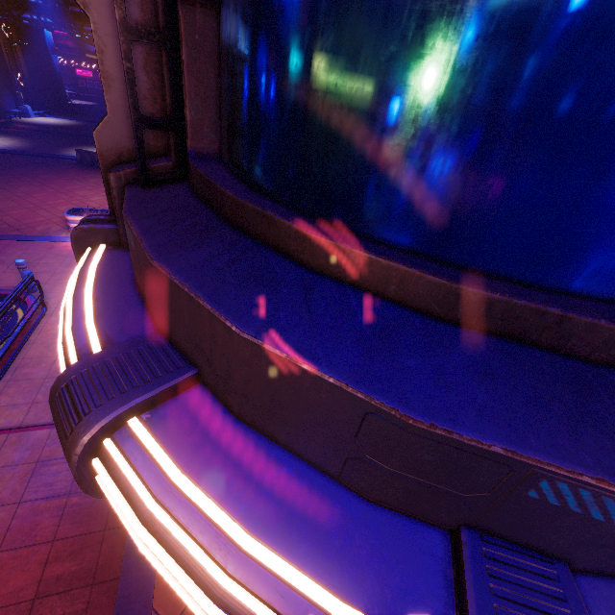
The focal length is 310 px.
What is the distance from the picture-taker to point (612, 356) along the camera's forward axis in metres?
1.37

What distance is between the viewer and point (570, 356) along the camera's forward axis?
4.62ft

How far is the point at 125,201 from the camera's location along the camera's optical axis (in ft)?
8.23

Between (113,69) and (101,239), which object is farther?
(101,239)

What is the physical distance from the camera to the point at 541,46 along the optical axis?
1.08m

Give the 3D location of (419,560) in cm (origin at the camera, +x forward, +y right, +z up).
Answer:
(137, 50, -112)

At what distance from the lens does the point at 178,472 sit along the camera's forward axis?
1496 mm

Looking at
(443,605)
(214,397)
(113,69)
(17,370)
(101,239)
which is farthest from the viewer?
(17,370)

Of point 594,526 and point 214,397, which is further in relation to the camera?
point 214,397

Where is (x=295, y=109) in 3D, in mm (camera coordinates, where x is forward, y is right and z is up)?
(1643, -64, 1060)

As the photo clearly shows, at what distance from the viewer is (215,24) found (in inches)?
85.8

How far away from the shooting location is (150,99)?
9.39ft

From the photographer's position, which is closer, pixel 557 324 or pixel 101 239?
pixel 557 324

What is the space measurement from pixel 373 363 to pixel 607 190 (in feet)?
3.78

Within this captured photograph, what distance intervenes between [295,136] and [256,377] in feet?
4.31

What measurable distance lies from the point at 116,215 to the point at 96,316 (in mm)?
1217

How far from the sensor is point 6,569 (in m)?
4.50

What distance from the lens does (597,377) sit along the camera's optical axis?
4.42ft

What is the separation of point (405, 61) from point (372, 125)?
254 mm

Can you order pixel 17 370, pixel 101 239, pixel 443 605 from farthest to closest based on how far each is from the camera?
pixel 17 370 > pixel 101 239 > pixel 443 605

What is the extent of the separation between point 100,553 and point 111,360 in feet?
16.4

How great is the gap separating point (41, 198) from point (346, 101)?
19.9m

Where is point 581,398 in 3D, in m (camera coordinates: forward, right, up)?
(1.28, 1.14, -0.38)
